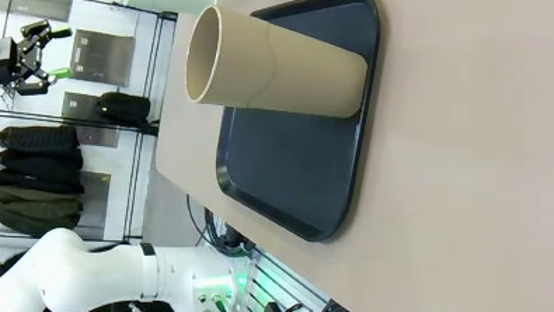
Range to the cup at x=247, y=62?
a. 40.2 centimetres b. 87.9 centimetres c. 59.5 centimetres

a

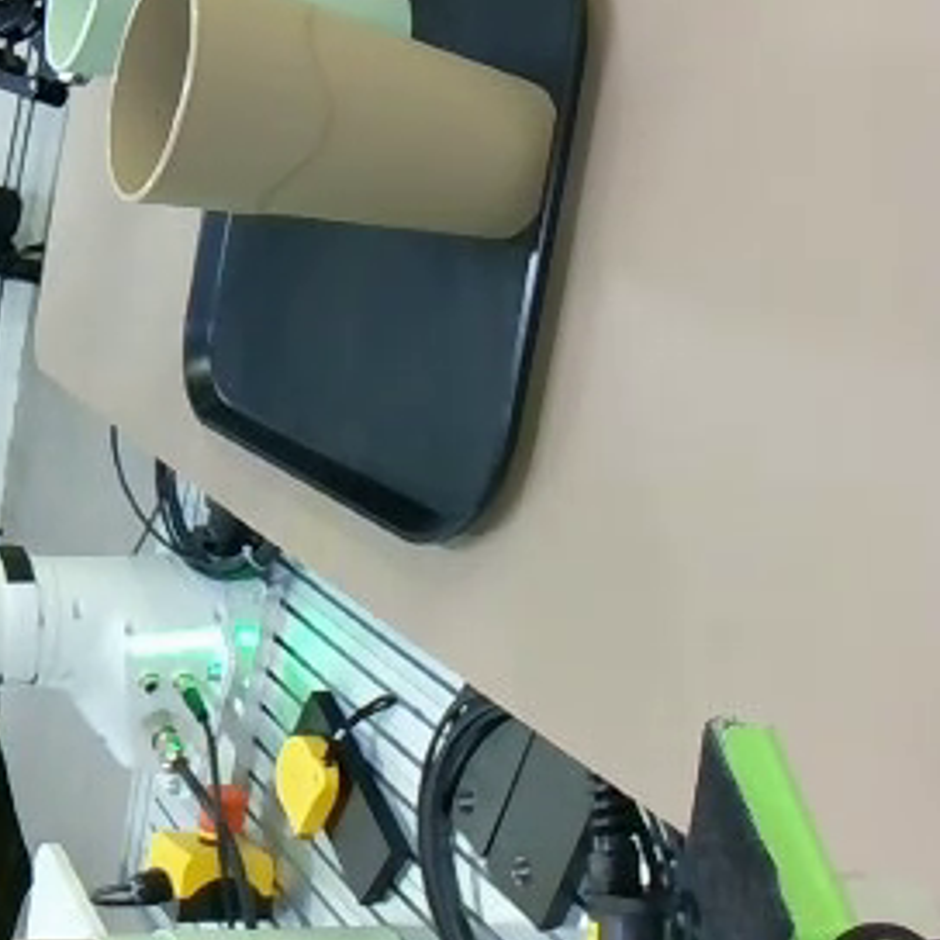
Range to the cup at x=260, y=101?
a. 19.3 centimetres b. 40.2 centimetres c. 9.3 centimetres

b

